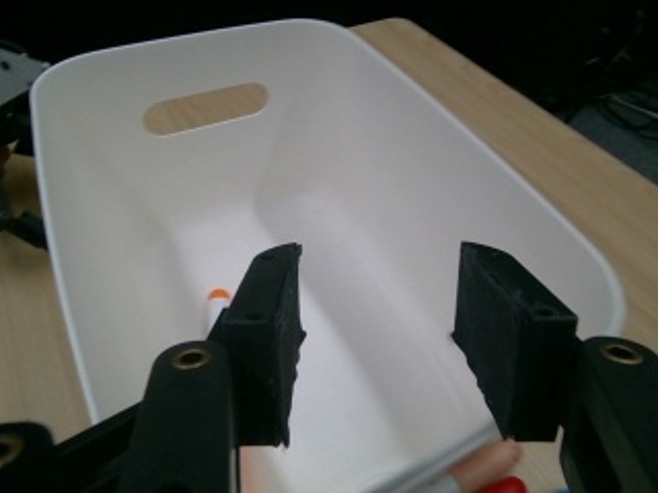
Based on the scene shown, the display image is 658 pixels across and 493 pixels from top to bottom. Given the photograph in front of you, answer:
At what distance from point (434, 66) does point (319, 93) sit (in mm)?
293

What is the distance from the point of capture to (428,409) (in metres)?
0.268

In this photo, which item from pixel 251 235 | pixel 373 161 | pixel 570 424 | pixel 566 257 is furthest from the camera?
pixel 251 235

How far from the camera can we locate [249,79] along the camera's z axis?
0.293m

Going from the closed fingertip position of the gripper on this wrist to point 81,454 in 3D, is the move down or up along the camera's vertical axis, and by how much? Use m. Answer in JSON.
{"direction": "down", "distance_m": 0.022}

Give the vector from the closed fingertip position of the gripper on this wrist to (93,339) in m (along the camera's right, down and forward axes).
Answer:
(-0.095, 0.026, 0.047)

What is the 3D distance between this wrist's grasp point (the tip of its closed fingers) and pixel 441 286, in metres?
0.183

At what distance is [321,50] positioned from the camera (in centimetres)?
28.9

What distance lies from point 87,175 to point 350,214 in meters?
0.181

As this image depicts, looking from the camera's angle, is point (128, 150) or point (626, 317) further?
point (626, 317)

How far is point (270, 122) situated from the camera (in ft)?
1.059

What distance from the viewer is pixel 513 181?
0.639 ft

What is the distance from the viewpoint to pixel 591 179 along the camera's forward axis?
0.419m

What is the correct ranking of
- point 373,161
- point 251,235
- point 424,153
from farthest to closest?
1. point 251,235
2. point 373,161
3. point 424,153

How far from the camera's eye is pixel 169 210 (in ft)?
1.093

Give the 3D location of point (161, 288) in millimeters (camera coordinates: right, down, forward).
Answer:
(-115, 29, 312)

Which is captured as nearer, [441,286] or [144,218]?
[441,286]

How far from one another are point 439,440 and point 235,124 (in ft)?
0.795

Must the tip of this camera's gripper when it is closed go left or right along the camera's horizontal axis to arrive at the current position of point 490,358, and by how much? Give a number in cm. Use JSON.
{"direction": "right", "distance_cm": 1.8}

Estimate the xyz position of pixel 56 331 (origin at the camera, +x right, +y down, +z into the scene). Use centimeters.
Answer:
(-18.0, 5.6, 29.9)

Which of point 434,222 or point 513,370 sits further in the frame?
point 434,222

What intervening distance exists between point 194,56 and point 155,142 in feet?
0.203

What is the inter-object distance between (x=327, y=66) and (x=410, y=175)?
0.308 ft

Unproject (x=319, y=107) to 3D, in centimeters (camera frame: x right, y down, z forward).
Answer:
(-0.6, -9.8, 31.6)

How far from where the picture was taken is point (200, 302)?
12.28 inches

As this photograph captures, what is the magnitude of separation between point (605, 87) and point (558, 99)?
237mm

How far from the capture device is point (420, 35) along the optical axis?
23.35 inches
